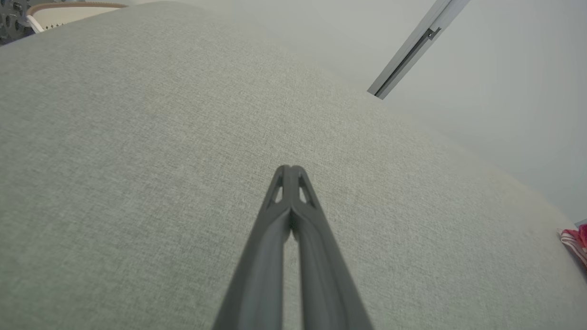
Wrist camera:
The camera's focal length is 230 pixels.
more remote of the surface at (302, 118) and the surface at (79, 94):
The surface at (302, 118).
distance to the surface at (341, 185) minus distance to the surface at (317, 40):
-17.5 in.
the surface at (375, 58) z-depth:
26.7 in.
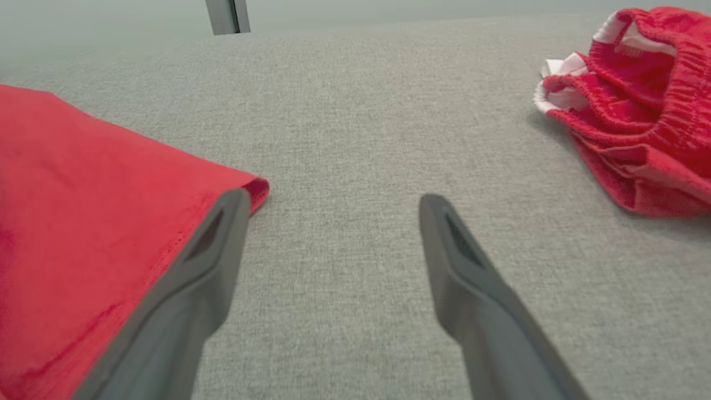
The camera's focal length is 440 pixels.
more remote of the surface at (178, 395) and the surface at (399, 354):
The surface at (399, 354).
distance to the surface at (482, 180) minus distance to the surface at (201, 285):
5.9 in.
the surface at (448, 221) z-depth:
3.8 in.
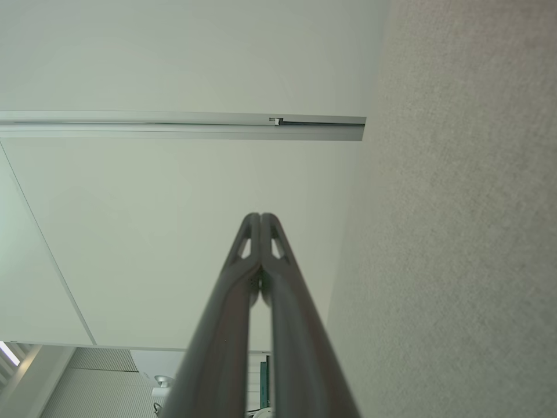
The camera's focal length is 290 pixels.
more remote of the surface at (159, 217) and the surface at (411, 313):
The surface at (159, 217).
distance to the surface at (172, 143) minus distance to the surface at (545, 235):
23.8 in.
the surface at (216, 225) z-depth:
35.4 in.
